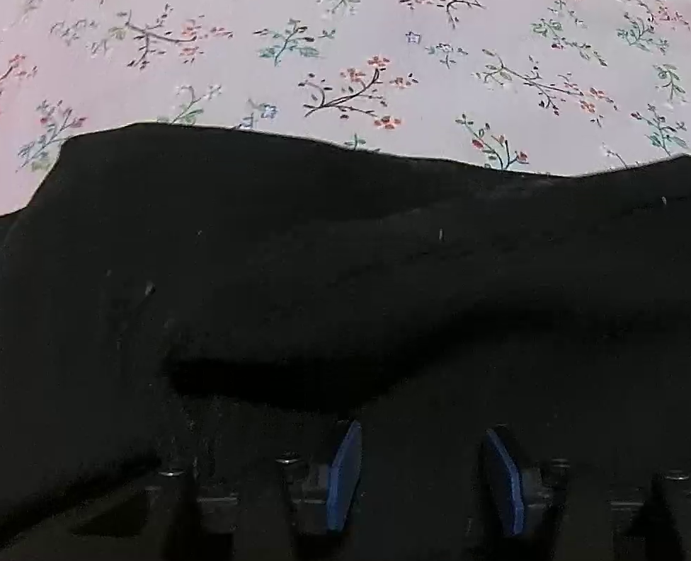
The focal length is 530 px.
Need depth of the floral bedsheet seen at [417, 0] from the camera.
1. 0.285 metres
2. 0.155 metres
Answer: 1. 0.285 metres
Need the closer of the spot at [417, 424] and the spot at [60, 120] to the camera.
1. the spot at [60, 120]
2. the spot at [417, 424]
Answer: 2. the spot at [417, 424]
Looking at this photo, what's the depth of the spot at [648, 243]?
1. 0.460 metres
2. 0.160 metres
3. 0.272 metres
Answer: 2. 0.160 metres
